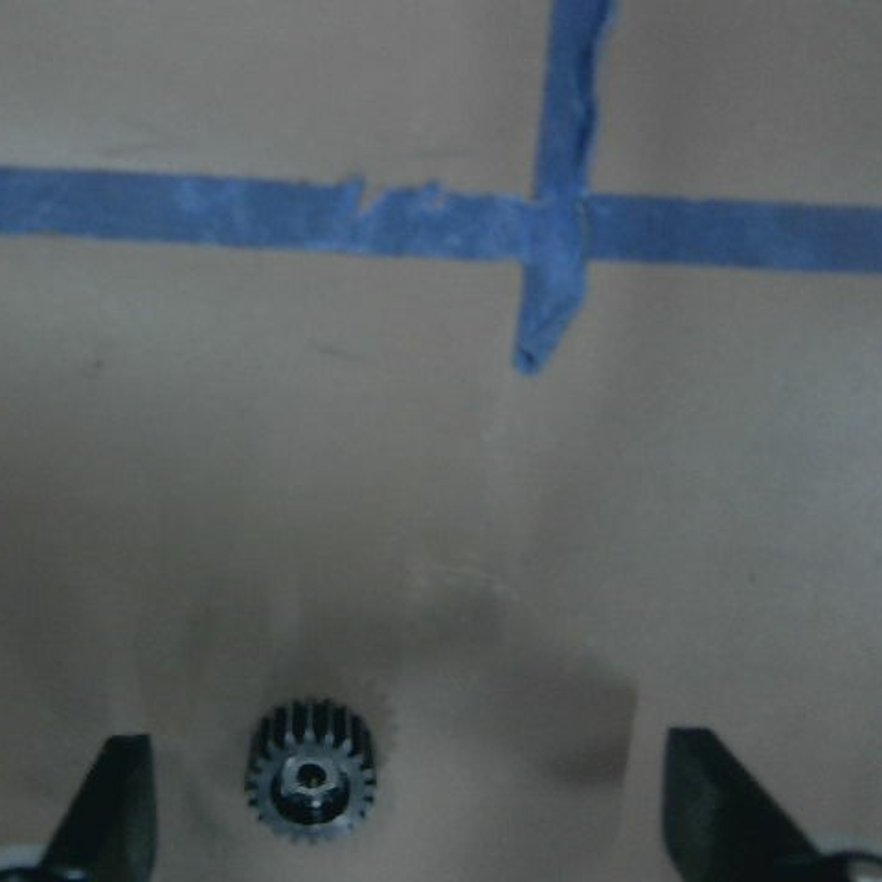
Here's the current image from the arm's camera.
breadth of the small black bearing gear (m): 0.022
